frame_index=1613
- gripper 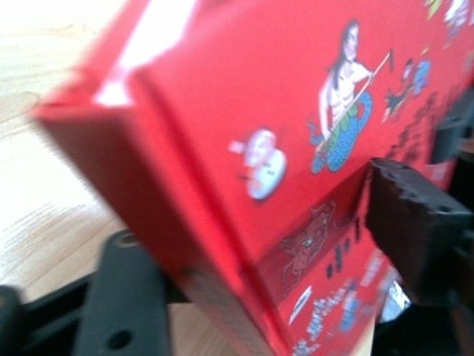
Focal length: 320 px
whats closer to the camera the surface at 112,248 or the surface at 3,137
The surface at 112,248

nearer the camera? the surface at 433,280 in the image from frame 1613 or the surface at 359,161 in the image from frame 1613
The surface at 433,280 in the image from frame 1613

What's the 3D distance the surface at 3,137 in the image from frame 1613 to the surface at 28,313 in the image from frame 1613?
17.4 centimeters

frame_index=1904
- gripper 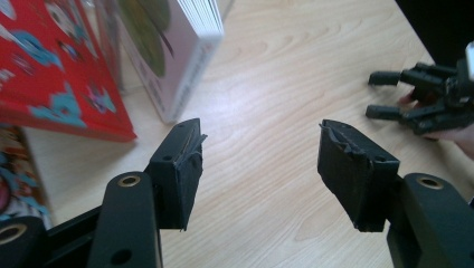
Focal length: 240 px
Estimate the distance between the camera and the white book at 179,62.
14.9 centimeters

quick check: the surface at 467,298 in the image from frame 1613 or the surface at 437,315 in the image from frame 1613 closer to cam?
The surface at 467,298 in the image from frame 1613

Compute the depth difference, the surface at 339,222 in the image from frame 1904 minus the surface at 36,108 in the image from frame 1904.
17.7 centimeters

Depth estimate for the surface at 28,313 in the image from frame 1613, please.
6.8 centimeters

